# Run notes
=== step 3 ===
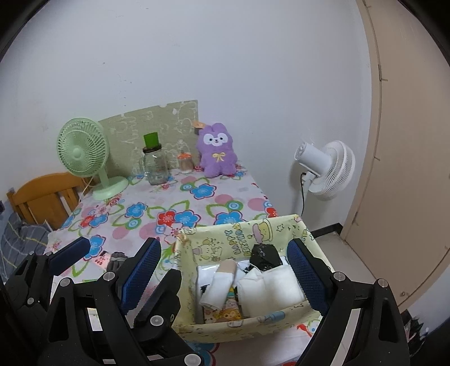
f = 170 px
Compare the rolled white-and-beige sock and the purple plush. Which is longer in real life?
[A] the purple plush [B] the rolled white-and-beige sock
[A] the purple plush
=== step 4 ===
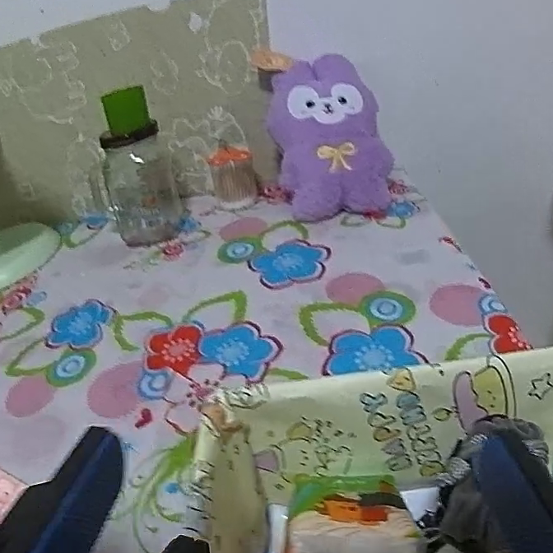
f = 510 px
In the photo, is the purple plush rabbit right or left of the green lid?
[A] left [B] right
[B] right
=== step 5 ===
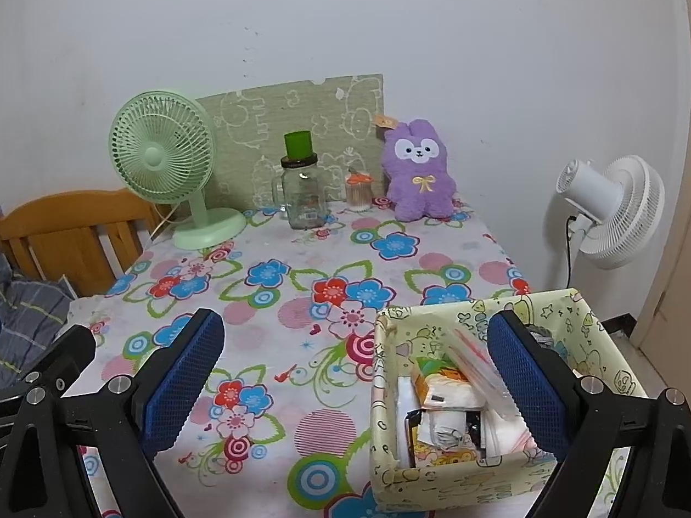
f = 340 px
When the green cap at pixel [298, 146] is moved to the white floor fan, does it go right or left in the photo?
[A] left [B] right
[B] right
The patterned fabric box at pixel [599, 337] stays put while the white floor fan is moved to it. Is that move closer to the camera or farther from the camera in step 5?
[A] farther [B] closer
[B] closer
